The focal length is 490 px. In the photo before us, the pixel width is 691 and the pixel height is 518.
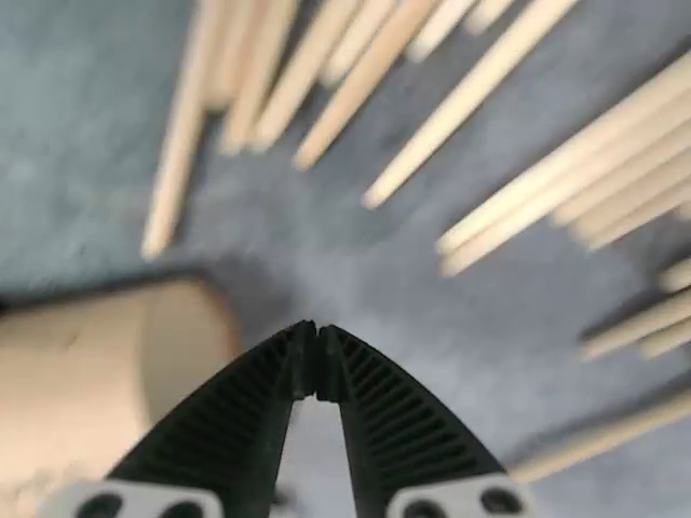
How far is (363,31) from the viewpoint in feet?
0.31

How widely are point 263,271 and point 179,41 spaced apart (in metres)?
0.06

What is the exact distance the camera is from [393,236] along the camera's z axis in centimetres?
12.7

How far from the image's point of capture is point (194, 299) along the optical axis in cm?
13.8

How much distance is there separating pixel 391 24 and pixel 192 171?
6.0 cm

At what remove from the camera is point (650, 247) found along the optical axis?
0.12 meters

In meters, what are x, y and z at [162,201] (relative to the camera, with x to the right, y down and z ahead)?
(-0.049, -0.015, 0.123)

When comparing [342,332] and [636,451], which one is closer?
[342,332]

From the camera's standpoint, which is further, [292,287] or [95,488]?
[292,287]

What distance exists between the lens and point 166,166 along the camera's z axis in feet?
0.39

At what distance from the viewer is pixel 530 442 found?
6.86 inches

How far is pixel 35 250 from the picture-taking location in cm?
14.4

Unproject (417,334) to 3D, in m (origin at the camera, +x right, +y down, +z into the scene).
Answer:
(0.019, 0.023, 0.147)

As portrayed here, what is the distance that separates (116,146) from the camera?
120 millimetres

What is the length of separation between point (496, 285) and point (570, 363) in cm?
3.9

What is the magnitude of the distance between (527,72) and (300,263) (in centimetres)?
7.3

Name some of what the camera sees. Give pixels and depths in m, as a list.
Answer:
- chopsticks [518, 204]: 0.112 m

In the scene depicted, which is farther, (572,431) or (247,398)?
(572,431)
